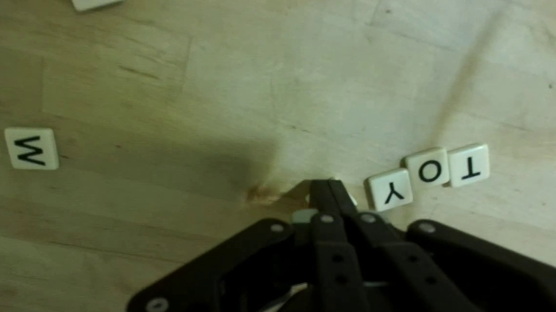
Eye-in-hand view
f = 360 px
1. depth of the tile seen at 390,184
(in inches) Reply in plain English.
Seen from the camera, the tile seen at 390,184 lies at a depth of 6.7 in.
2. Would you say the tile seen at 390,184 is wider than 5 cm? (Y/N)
N
